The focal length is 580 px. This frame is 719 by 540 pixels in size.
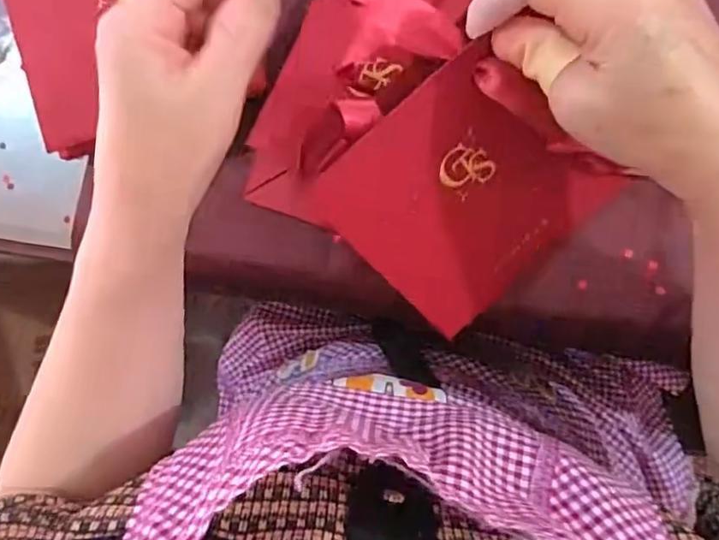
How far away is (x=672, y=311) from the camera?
1.102 ft

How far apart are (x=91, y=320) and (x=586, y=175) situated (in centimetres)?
27.8

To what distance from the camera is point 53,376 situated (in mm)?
301

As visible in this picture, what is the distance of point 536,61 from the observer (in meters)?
0.249

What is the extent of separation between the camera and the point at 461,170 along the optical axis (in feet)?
0.975

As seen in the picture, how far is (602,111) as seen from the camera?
0.228 meters

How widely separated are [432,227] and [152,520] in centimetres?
18.8

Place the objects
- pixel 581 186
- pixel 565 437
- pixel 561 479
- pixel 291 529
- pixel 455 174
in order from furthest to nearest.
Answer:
pixel 565 437 → pixel 581 186 → pixel 455 174 → pixel 561 479 → pixel 291 529

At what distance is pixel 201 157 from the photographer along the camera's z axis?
0.813ft

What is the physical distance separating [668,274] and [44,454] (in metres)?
0.359

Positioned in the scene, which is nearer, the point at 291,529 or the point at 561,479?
the point at 291,529

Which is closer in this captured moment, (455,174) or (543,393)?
(455,174)

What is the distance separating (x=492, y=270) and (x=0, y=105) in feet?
1.175

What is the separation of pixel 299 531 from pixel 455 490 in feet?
0.214

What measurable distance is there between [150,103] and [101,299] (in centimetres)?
9.7

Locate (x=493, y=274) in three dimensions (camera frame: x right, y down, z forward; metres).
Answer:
(0.078, 0.003, 0.340)

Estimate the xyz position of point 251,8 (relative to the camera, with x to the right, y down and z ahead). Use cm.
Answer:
(-4.5, -10.9, 24.3)

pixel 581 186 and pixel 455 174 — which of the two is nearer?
pixel 455 174

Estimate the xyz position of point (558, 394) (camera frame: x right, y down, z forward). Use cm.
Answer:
(15.1, 9.5, 44.2)

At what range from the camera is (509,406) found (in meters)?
0.407

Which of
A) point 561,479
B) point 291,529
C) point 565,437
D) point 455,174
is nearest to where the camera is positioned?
point 291,529

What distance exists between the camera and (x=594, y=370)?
511mm

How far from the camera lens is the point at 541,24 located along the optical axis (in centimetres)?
24.2
